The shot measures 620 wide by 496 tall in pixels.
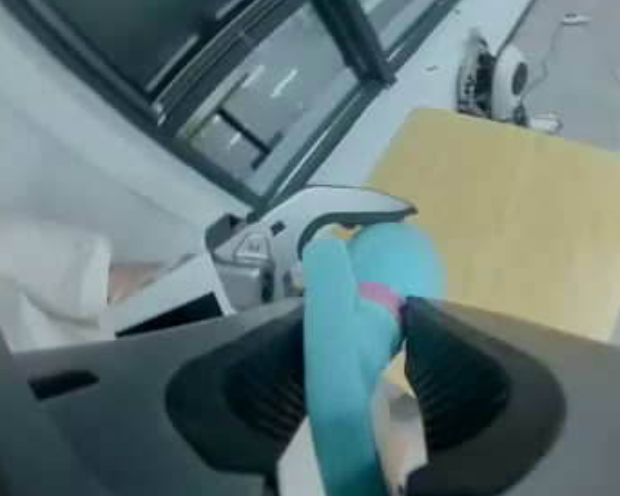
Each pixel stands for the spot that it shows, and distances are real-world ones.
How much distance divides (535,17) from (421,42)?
114.0cm

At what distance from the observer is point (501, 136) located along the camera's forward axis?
49.6cm

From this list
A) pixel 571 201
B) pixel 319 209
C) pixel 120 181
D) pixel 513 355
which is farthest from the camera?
pixel 120 181

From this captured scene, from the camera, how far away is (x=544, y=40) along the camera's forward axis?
3.536 ft

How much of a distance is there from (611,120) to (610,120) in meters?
0.011

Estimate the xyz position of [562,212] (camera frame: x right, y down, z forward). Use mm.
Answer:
(478, -37, 390)

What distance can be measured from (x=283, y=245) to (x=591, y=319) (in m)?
0.519

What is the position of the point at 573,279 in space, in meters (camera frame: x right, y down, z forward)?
(0.450, 0.090, 0.360)

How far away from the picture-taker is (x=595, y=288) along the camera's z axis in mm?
333

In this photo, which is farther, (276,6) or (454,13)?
(454,13)

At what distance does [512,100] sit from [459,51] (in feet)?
1.431

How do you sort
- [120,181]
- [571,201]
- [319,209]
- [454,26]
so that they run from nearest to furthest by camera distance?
[319,209]
[571,201]
[120,181]
[454,26]

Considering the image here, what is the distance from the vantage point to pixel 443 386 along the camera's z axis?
0.304ft

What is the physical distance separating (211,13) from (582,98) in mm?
2063

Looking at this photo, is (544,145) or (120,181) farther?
(120,181)

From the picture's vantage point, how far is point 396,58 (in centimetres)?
127.3

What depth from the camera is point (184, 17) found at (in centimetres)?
87.7

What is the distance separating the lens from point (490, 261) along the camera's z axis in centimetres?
46.4

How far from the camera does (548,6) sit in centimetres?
106.4

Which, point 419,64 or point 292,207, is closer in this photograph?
point 292,207

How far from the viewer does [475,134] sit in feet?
1.760

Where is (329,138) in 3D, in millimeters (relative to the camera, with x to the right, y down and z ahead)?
(89, -572, 1362)

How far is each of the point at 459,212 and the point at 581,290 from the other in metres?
0.283
